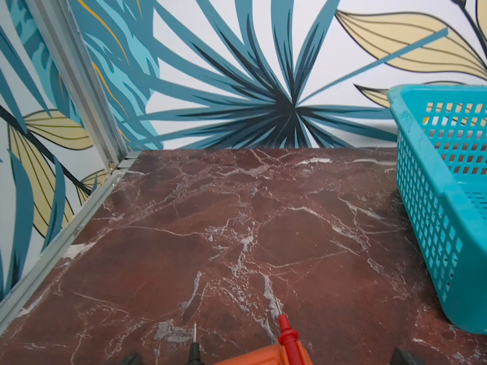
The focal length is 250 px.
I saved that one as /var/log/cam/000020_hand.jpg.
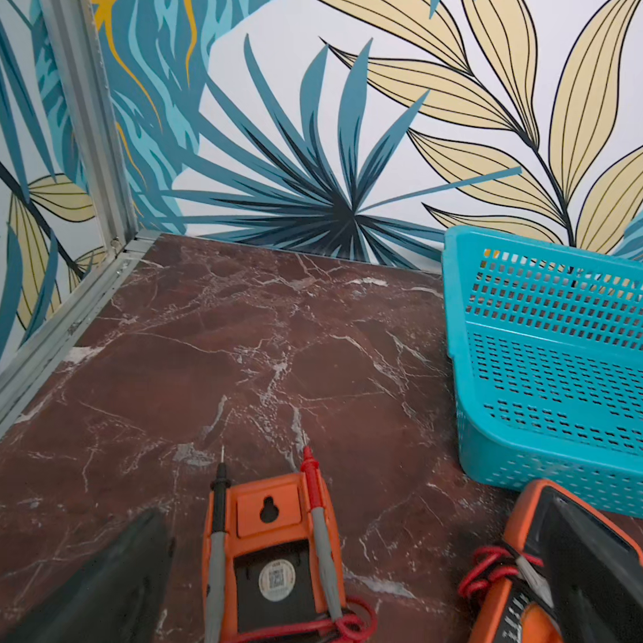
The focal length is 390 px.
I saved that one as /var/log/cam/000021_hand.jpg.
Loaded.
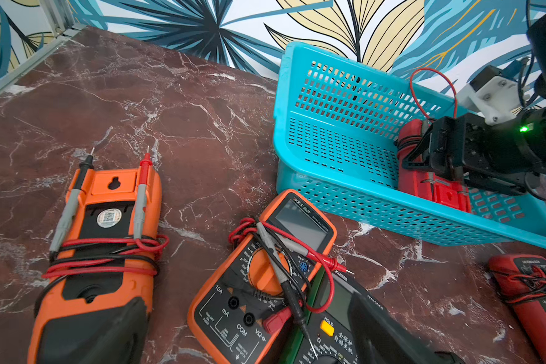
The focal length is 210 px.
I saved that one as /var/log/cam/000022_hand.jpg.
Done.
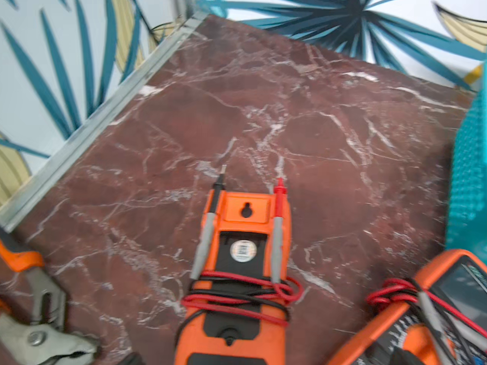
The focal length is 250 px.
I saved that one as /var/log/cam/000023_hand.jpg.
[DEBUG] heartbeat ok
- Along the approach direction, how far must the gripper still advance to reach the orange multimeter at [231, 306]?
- 8.2 centimetres
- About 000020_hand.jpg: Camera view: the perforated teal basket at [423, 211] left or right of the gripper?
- Right
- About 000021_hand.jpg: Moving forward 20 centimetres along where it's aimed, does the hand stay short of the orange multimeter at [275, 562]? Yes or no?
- No
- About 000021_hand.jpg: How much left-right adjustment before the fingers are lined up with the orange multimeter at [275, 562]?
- Left by 4.8 centimetres
